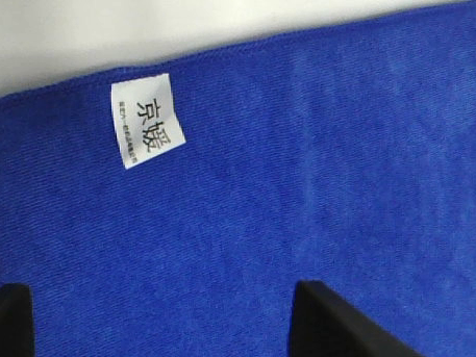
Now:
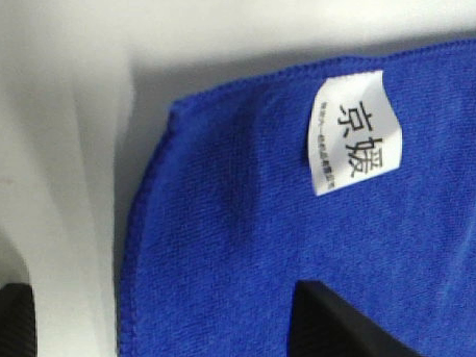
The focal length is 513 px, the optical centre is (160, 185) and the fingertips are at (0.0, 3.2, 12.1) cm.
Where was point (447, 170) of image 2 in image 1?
[266, 145]
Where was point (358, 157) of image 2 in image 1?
[149, 137]
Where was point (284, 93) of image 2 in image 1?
[77, 97]
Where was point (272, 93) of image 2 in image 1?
[64, 98]
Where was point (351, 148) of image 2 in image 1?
[145, 131]
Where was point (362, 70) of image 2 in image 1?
[142, 75]
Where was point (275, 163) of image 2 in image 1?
[95, 149]
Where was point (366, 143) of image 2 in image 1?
[153, 126]
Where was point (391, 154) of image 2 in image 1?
[173, 132]
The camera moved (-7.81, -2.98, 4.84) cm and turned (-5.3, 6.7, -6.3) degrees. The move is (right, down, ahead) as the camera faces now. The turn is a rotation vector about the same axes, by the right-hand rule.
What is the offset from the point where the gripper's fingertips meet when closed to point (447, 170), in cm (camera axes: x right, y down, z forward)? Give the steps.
Match in image 1: (266, 145)
Lens distortion: small
Without the rotation = (266, 145) rotated by (5.3, -6.7, 6.3) degrees = (212, 107)
Shift in x = 212 - 447 = -235 px
Pixels from centre = 212 - 160 = 52 px
Depth = (focal length × move right - pixels from centre × move ahead) / shift = (513 × (-7.81) - 52 × 4.84) / (-235) = (-4006.53 - 251.68) / (-235) = -4258.21 / (-235) = 18.1 cm
Right of the camera = (x - centre x) × depth / focal length = (447 - 160) × 18.1 / 513 = 10.1 cm
Down from the camera = (y - centre y) × depth / focal length = (170 - 185) × 18.1 / 513 = -0.5 cm
Offset = (right, down, depth) - fingertips = (10.1, -0.5, 18.1) - (0.0, 3.2, 12.1) = (10.1, -3.7, 6.0) cm
Between the fingers? no
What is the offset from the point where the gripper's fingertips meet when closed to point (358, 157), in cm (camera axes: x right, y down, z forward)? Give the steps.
Match in image 1: (149, 137)
Lens distortion: small
Without the rotation = (149, 137) rotated by (5.3, -6.7, 6.3) degrees = (96, 84)
Shift in x = 96 - 358 = -262 px
Pixels from centre = 96 - 160 = -64 px
Depth = (focal length × move right - pixels from centre × move ahead) / shift = (513 × (-7.81) - (-64) × 4.84) / (-262) = (-4006.53 - (-309.76)) / (-262) = -3696.77 / (-262) = 14.1 cm
Right of the camera = (x - centre x) × depth / focal length = (358 - 160) × 14.1 / 513 = 5.4 cm
Down from the camera = (y - centre y) × depth / focal length = (157 - 185) × 14.1 / 513 = -0.8 cm
Offset = (right, down, depth) - fingertips = (5.4, -0.8, 14.1) - (0.0, 3.2, 12.1) = (5.4, -4.0, 2.0) cm
Between the fingers? no
